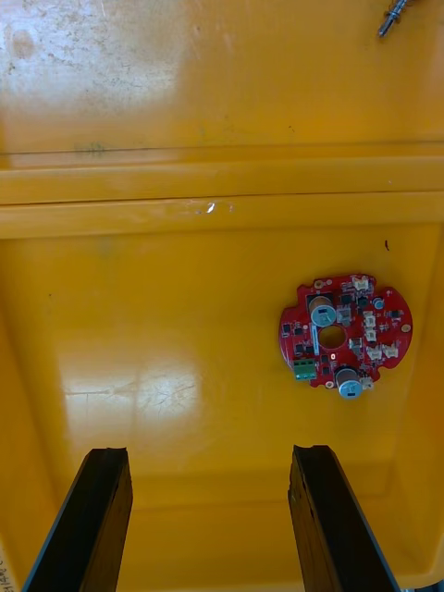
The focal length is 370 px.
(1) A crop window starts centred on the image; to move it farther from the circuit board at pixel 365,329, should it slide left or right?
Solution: Left
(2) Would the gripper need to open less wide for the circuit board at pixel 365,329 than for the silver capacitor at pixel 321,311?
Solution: No
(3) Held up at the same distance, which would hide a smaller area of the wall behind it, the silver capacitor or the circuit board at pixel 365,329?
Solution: The silver capacitor
